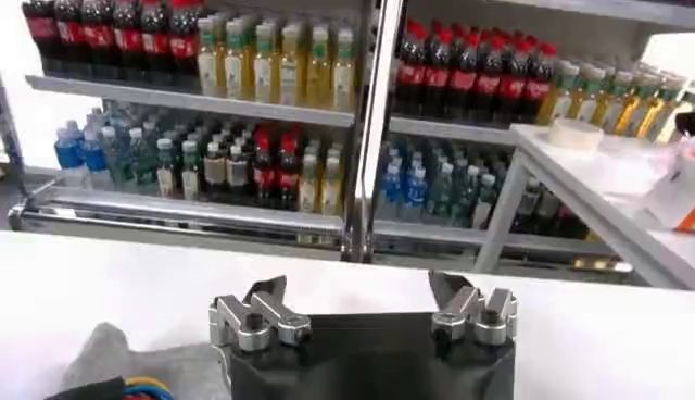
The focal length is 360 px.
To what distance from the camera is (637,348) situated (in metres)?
0.279

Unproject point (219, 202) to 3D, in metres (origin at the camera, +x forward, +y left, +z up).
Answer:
(1.129, 0.415, 0.012)

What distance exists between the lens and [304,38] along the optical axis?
974mm

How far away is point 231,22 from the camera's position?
0.940 m

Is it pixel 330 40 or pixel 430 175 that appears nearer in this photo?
pixel 330 40

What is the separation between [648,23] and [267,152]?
52.92 inches

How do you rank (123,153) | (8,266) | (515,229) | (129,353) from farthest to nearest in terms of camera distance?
(515,229)
(123,153)
(8,266)
(129,353)

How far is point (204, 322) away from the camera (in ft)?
0.817

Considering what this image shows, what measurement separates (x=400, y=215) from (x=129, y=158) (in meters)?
0.844

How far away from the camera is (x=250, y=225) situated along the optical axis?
3.618 ft

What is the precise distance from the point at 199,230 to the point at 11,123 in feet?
1.891

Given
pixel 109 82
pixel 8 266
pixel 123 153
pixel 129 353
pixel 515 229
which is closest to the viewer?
pixel 129 353

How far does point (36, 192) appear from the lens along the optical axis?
41.88 inches

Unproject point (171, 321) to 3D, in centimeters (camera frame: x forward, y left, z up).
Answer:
(24.7, 12.5, -7.9)

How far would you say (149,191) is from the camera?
3.690 ft

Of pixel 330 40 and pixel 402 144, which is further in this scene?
pixel 402 144

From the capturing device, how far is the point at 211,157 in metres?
1.069

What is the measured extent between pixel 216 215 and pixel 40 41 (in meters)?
0.634

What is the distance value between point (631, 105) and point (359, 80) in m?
0.774

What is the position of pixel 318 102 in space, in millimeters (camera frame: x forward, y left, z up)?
(1010, 93, 291)

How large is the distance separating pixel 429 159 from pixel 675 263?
31.43 inches

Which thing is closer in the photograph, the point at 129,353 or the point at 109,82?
the point at 129,353

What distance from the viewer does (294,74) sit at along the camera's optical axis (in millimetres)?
964
